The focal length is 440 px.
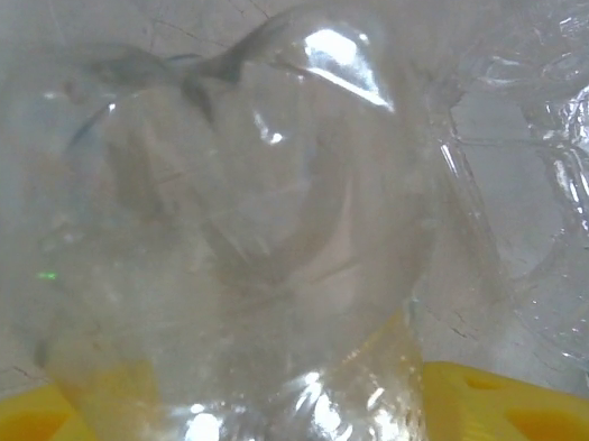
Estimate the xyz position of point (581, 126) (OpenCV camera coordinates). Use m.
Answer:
(0.104, -0.034, 0.161)

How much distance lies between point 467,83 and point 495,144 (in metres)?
0.02

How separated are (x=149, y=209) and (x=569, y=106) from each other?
0.483ft

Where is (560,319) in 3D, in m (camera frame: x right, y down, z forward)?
(0.110, 0.041, 0.184)

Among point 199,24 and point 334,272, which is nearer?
point 199,24

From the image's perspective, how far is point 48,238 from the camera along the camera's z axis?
3.19 inches

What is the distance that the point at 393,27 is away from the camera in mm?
112

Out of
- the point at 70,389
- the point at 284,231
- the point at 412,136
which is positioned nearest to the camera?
the point at 70,389

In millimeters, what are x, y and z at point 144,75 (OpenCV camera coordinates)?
(-29, -28, 84)

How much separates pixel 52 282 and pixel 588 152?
0.18m

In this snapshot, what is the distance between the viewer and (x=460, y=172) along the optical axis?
13.5 centimetres

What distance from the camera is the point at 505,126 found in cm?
14.1

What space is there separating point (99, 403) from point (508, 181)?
13.6 cm

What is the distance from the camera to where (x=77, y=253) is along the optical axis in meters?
0.08

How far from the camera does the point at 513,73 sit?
13.7 cm

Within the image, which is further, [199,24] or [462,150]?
[462,150]

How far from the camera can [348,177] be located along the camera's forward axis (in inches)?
4.25

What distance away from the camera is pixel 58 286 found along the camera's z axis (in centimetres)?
8.3

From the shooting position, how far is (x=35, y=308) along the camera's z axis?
84mm

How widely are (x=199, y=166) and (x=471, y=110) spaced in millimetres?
86

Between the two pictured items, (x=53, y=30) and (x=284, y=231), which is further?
(x=284, y=231)

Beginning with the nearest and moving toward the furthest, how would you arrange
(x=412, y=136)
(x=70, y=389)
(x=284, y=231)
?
1. (x=70, y=389)
2. (x=284, y=231)
3. (x=412, y=136)

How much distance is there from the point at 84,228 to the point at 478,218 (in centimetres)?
11.7
